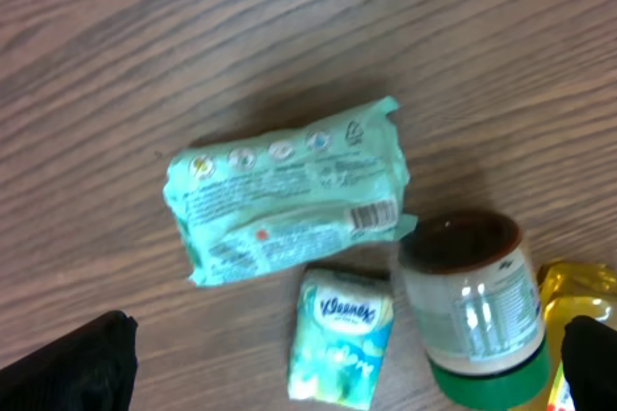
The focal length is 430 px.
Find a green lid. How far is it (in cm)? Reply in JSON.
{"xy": [492, 393], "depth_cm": 21.0}
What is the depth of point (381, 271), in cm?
25.8
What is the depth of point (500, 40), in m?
0.228
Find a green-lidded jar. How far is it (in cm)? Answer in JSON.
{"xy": [466, 269], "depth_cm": 19.3}
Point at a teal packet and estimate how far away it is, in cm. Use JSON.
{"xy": [282, 196], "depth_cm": 21.6}
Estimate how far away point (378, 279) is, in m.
0.259
